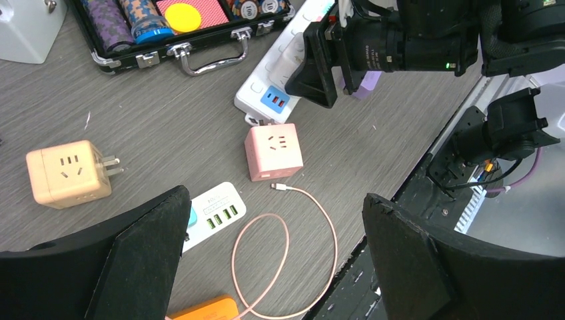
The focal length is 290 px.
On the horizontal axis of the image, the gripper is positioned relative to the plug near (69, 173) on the right.
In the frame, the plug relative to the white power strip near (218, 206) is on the left.
